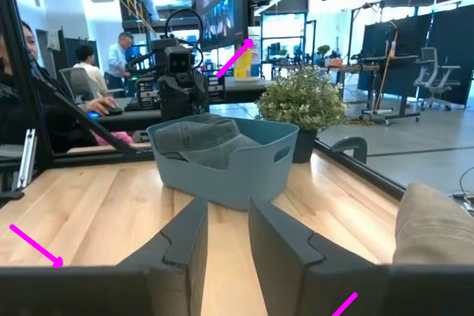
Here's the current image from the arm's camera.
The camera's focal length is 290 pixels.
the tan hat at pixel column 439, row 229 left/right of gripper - right
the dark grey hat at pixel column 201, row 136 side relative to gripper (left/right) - left
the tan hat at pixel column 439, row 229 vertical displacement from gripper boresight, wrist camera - down: 5.4 centimeters
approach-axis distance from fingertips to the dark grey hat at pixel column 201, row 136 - 39.4 centimeters
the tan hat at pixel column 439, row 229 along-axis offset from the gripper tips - 6.4 centimeters
